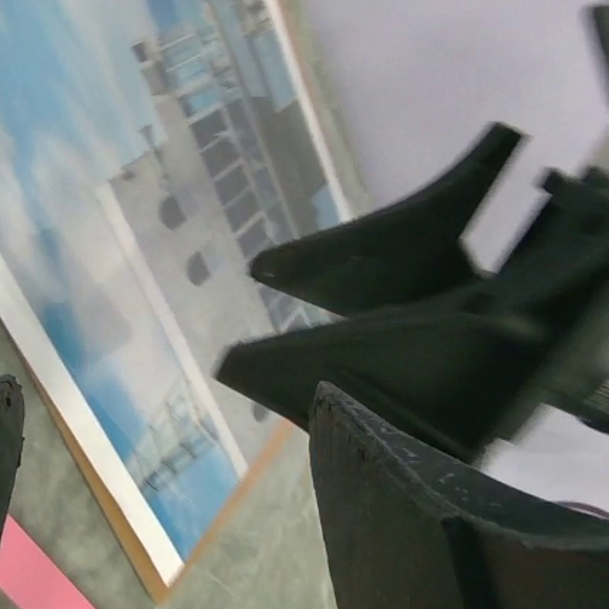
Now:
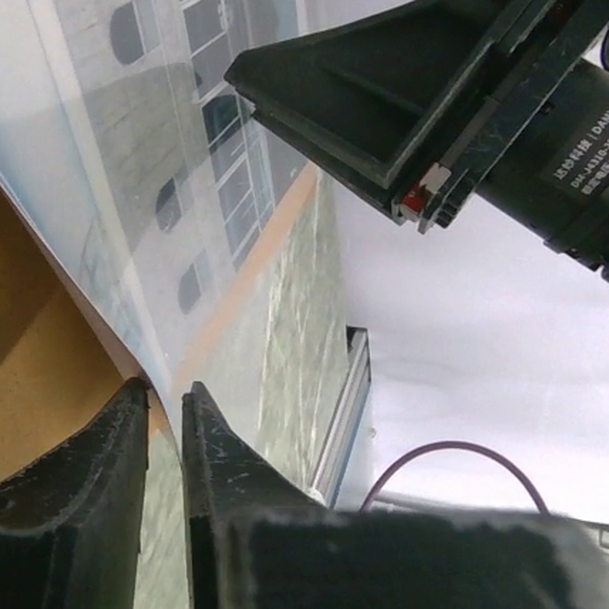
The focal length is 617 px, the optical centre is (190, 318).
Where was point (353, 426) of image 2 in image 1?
hidden
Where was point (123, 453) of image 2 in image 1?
on the gripper
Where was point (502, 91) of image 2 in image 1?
moved
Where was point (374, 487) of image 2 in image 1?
hidden
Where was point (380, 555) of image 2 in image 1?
on the gripper
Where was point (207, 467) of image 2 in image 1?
on the gripper
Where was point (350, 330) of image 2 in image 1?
hidden
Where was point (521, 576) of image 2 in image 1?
on the gripper
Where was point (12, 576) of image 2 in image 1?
on the gripper
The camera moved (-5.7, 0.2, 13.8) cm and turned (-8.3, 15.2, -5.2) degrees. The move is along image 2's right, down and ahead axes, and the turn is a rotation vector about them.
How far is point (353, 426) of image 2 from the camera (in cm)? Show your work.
Same point in image 1: hidden, so can't triangulate
Estimated depth ≈ 58.6 cm
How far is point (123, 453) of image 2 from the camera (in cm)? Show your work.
Same point in image 1: it moves with the camera, so can't triangulate
Estimated depth ≈ 9.8 cm
